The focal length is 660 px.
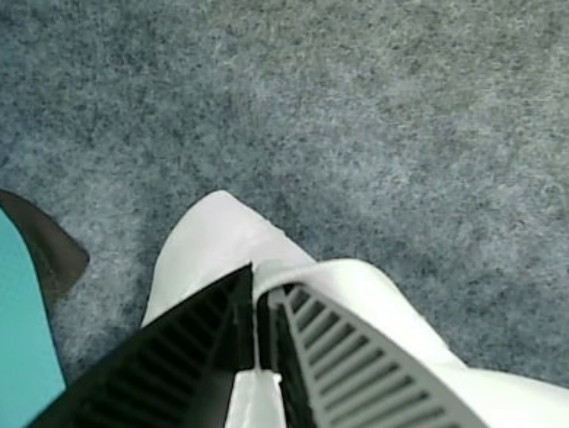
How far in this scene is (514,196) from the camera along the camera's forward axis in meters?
0.165

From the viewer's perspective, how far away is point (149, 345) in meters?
0.104

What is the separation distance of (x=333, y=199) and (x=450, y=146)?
31mm

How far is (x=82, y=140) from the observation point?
15.1 centimetres

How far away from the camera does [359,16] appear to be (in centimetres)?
15.1

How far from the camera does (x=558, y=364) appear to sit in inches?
6.70

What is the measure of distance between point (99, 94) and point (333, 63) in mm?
54

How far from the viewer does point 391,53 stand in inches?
6.09

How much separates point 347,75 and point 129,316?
76mm

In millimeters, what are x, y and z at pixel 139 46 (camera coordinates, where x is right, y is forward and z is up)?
(-33, 150, 38)

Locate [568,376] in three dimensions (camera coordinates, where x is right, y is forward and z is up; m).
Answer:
(0.071, 0.171, -0.041)

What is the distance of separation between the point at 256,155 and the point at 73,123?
4.2cm

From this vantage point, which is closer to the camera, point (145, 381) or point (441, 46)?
point (145, 381)

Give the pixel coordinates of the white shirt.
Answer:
(210, 250)

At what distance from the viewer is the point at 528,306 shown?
16.8 centimetres

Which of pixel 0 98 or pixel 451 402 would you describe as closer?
pixel 451 402

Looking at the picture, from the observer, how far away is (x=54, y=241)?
0.148 meters
